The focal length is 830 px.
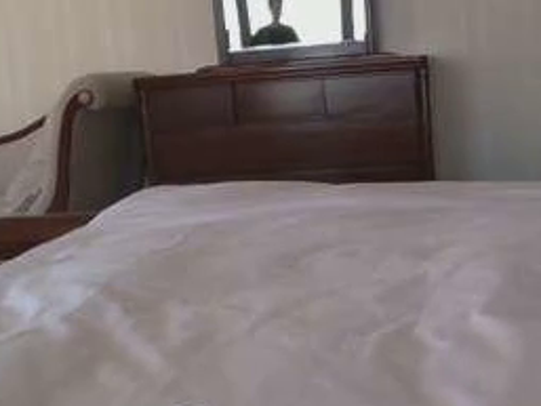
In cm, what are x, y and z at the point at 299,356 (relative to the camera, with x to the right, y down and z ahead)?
(2.6, 13.4, 71.4)

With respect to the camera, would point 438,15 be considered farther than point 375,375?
Yes

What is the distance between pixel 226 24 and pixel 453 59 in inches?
39.20

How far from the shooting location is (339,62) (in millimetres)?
3146

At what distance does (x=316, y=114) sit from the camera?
318.6 centimetres

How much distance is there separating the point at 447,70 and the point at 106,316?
288.2cm

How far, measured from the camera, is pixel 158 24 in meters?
3.780

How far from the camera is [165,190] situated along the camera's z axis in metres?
1.729

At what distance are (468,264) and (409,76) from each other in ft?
7.493

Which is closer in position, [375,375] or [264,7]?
[375,375]

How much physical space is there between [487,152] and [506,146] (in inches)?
3.37

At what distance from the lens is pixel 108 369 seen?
0.726 metres

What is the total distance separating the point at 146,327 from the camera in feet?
2.756

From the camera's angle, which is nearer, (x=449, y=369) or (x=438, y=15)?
(x=449, y=369)

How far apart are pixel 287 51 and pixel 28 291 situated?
2690mm

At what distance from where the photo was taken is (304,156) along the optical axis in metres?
3.218

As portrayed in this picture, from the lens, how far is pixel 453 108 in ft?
11.590

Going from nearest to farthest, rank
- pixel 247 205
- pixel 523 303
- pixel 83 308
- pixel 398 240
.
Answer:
1. pixel 523 303
2. pixel 83 308
3. pixel 398 240
4. pixel 247 205

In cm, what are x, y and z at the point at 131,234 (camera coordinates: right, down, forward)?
(-21.3, 5.1, 131.8)

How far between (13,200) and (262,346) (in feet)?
9.435

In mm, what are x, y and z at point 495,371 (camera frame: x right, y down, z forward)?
(180, 135, 639)

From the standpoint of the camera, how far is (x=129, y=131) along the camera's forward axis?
355.6cm

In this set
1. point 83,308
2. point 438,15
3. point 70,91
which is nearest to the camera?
point 83,308
